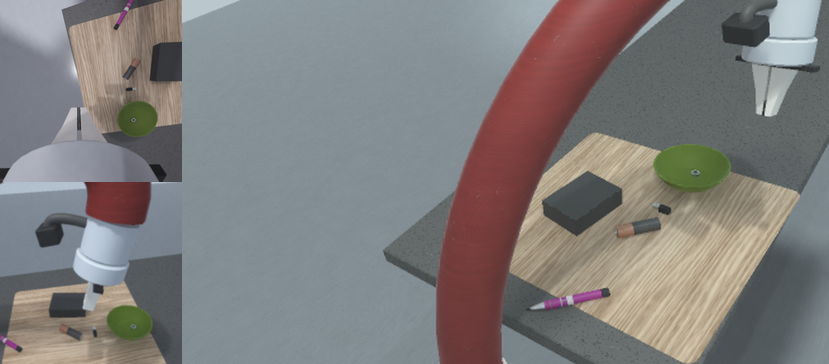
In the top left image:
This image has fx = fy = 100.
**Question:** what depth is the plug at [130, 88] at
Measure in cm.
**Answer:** 35.0 centimetres

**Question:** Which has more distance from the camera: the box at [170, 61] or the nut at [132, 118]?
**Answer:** the nut

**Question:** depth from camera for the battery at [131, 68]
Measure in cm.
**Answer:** 33.1 centimetres

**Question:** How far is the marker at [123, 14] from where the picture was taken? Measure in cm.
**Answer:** 31.1 centimetres

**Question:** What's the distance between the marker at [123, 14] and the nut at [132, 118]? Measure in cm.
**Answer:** 33.9 centimetres

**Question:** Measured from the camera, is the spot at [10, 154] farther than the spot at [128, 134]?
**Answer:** yes

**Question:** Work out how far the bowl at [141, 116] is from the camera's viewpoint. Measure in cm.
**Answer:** 37.7 centimetres

